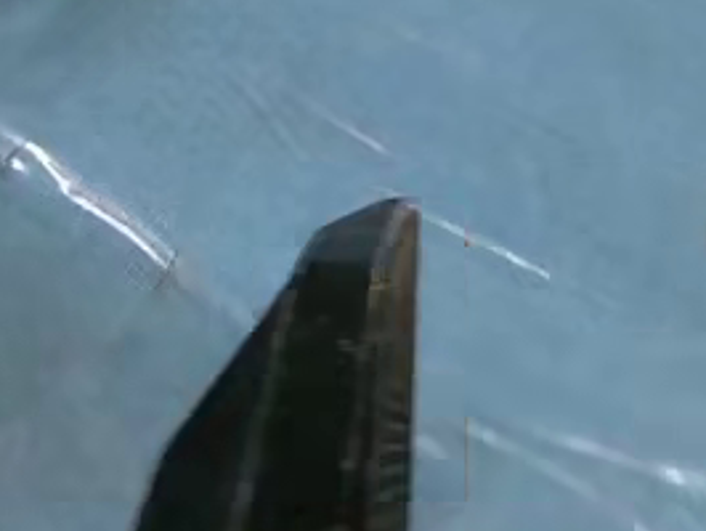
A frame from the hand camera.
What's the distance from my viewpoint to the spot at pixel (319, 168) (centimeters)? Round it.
I'd estimate 20 cm.
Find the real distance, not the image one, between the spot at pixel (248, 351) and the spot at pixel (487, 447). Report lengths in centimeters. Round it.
I get 10 cm.
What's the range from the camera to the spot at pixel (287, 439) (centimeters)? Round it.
Close to 7 cm.
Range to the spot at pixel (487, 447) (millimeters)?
It's 175 mm away.
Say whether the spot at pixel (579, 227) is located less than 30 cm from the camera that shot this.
Yes
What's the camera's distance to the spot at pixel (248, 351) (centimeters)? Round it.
Close to 8 cm.
